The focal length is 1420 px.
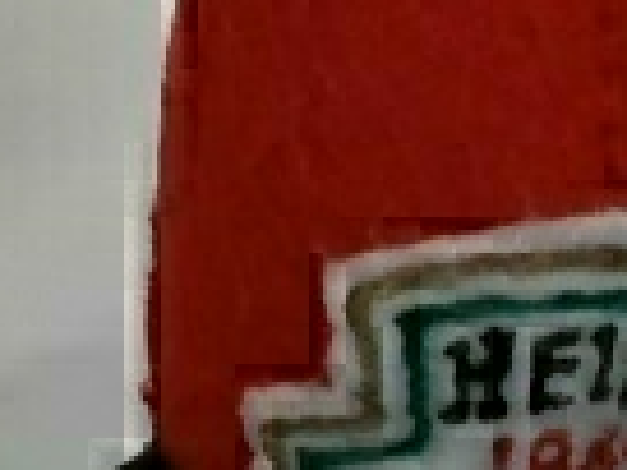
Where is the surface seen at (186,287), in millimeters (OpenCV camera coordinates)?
(-12, 5, 132)

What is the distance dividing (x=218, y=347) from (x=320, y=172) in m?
0.019

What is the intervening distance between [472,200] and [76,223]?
0.266 metres

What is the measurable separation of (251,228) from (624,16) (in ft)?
0.122

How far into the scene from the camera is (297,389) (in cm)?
12.7

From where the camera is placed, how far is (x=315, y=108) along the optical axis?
0.125 metres

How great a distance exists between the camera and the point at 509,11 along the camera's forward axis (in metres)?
0.124

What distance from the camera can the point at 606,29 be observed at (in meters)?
0.126

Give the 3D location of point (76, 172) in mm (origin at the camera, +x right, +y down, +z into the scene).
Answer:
(-64, -17, 380)

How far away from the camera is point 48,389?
1.224 ft

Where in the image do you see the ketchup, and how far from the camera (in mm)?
(444,135), 124 mm

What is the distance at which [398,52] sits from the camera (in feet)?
0.406

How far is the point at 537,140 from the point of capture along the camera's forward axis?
125mm

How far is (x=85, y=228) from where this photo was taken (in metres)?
0.379

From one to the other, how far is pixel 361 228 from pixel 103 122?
0.877 feet
